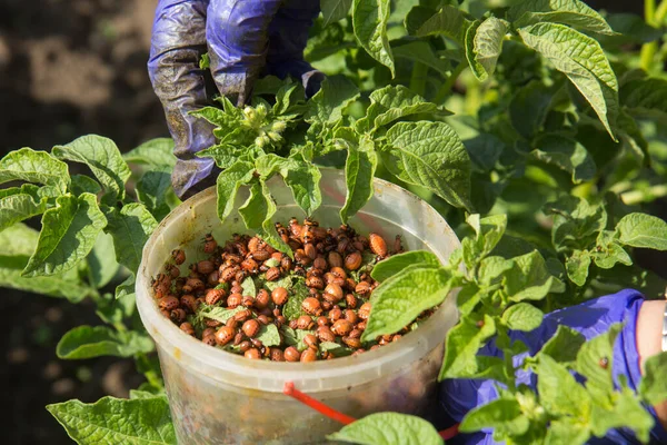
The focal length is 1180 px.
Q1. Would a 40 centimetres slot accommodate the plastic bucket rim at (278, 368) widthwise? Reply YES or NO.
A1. YES

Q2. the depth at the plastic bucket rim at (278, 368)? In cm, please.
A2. Approx. 62.0 centimetres

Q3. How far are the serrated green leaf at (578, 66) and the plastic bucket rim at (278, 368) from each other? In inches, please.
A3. Approx. 9.6 inches

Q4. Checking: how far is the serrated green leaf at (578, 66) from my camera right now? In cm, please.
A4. Approx. 67.8 centimetres

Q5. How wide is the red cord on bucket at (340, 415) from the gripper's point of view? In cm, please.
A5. Approx. 0.5 centimetres

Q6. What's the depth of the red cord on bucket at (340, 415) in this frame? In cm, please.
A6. Approx. 63.5 centimetres

